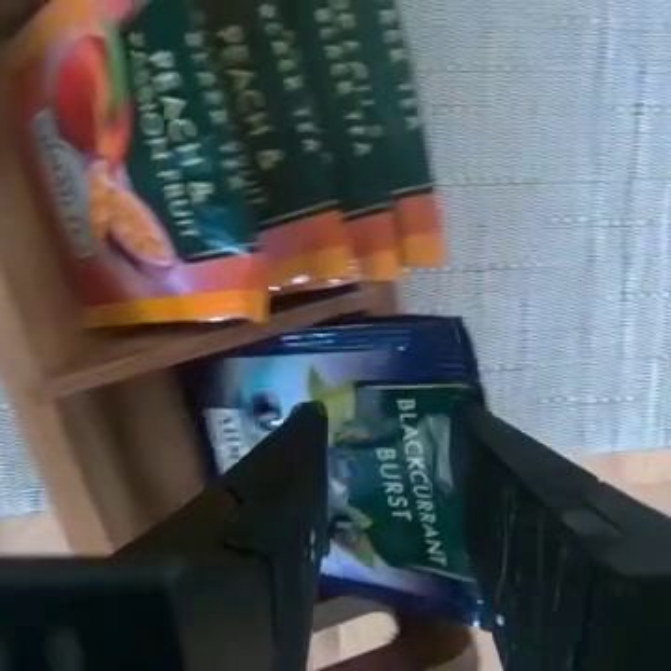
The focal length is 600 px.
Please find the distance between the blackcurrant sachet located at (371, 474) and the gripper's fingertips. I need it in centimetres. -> 1.1 centimetres, roughly.
